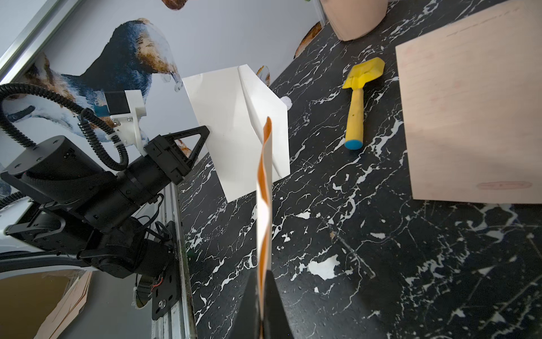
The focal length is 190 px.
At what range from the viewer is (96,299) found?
0.531m

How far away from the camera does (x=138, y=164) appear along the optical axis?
0.259 m

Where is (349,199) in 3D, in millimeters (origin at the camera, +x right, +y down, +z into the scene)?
(121, 37, 265)

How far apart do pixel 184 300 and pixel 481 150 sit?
1.546 ft

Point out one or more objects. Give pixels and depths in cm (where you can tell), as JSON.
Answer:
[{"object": "envelope", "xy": [234, 117], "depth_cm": 32.6}, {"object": "letter paper", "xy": [263, 190]}]

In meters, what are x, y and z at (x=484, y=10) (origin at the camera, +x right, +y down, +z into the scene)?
(0.217, -0.146, 0.185)

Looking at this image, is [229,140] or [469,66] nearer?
[469,66]

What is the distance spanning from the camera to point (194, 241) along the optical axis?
16.36 inches

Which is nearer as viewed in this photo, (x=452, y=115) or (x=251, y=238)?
(x=452, y=115)

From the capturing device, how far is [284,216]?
1.025 ft

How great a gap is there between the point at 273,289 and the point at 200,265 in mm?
340

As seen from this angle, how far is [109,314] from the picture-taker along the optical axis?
45.5 centimetres

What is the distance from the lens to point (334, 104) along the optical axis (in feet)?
1.244

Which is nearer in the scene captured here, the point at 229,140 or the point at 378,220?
the point at 378,220

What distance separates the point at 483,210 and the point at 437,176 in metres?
0.046

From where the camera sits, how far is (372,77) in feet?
1.052

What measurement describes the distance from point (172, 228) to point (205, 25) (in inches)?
19.72

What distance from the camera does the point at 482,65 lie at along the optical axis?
0.198 metres
